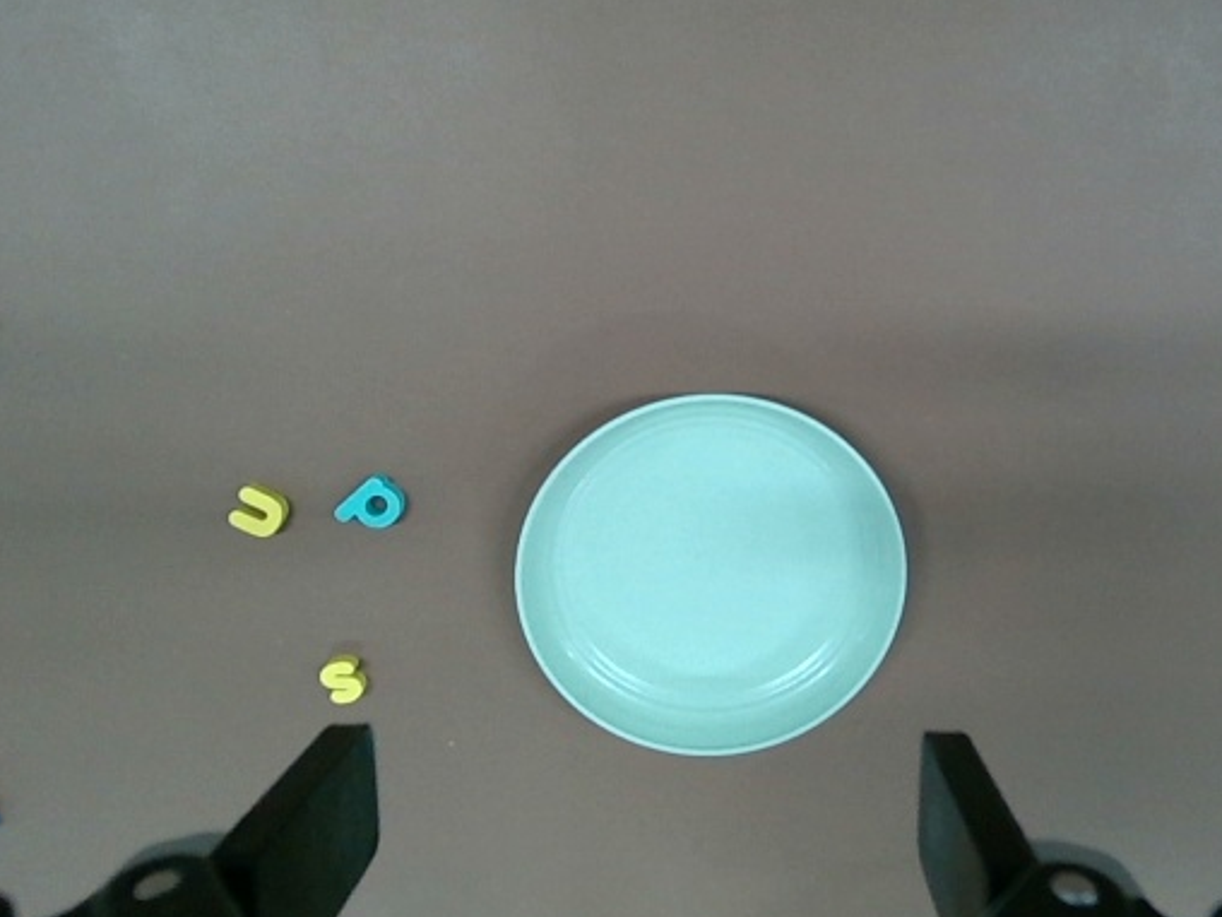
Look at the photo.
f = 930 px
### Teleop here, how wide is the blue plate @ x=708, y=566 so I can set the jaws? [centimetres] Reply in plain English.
20 centimetres or so.

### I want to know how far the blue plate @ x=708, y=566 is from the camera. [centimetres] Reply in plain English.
Estimated at 49 centimetres.

